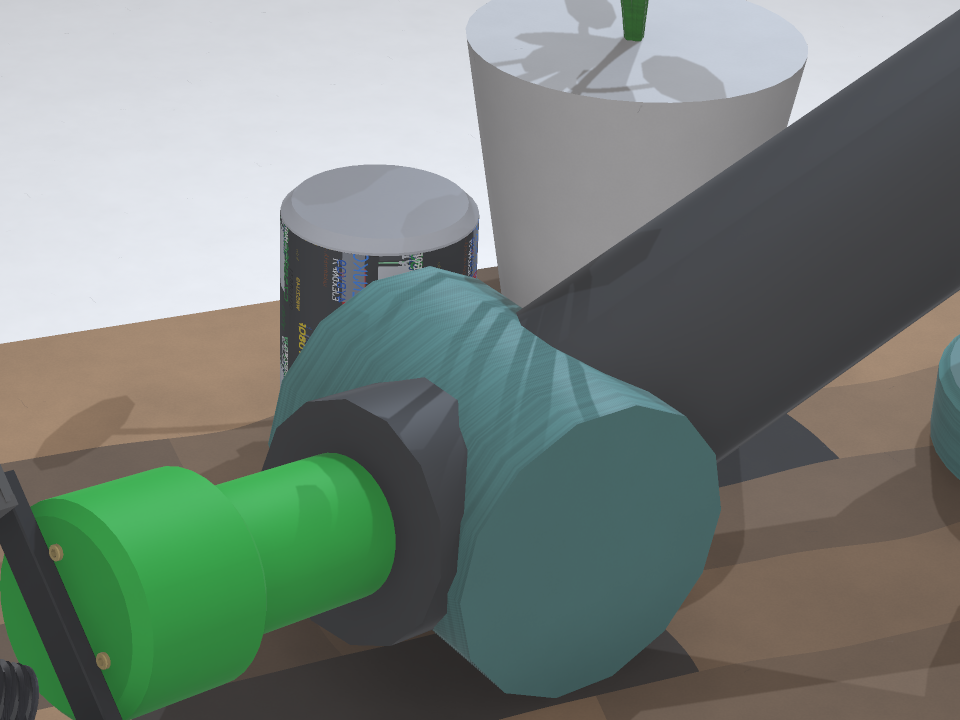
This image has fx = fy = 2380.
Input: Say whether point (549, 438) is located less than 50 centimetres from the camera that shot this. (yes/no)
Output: No
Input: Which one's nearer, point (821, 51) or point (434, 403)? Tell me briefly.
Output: Point (434, 403).
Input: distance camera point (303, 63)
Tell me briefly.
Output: Depth: 338.9 centimetres.
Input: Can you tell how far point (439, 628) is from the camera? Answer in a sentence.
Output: The depth is 77.4 centimetres.
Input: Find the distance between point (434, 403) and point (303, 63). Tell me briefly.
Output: Roughly 266.8 centimetres in a straight line.
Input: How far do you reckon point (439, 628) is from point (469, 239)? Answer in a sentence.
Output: The distance is about 16.6 centimetres.
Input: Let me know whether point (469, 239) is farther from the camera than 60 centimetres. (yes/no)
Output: Yes
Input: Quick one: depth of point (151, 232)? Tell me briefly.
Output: About 288.2 centimetres.
